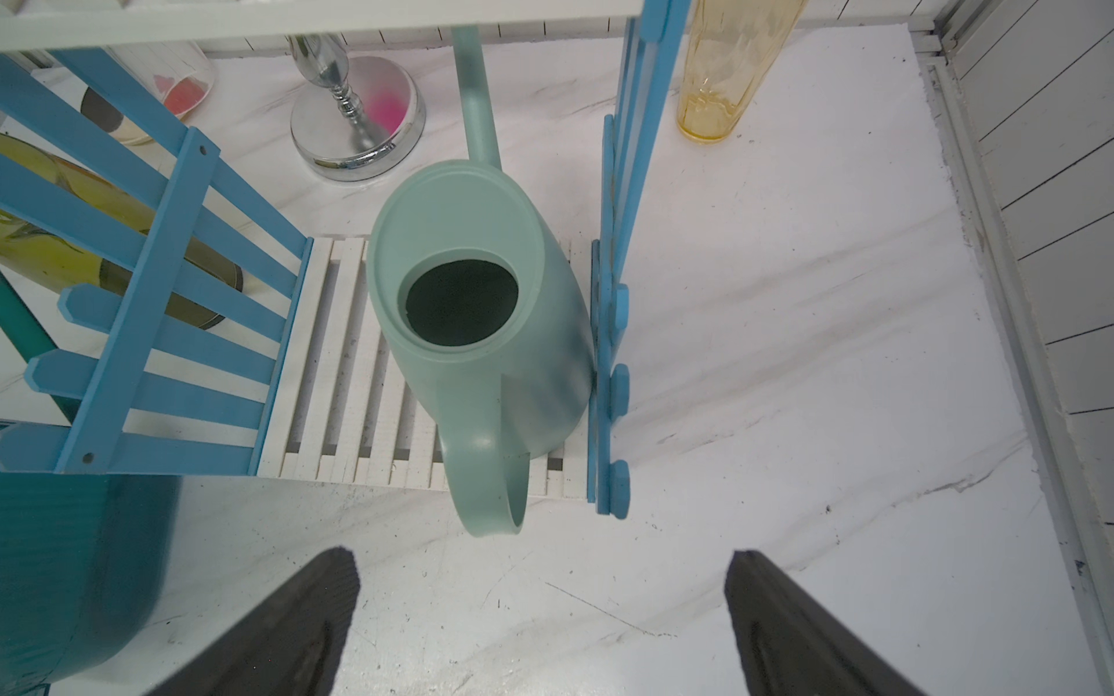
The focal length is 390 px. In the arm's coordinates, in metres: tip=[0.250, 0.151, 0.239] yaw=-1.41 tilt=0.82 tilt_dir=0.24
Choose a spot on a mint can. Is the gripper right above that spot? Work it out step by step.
Mint can: at (476, 199)
Where the gripper would land: (570, 524)
Error right in the picture ~ -0.035 m
Error up in the picture ~ 0.133 m
Picture right, in the arm's axes = (cos(yaw), sin(yaw)) = (cos(-1.41), sin(-1.41)) = (0.160, -0.987)
Picture up, in the arm's axes = (-sin(yaw), cos(yaw)) = (0.987, 0.160)
Move = error right * picture right + error up * picture up = -0.035 * (0.160, -0.987) + 0.133 * (0.987, 0.160) = (0.126, 0.056) m
New position = tip + move = (0.250, 0.151) + (0.126, 0.056) = (0.376, 0.207) m
Distance to move = sqrt(0.126**2 + 0.056**2) = 0.138 m
Lined up (within 0.02 m)? 0.138 >= 0.02, so no
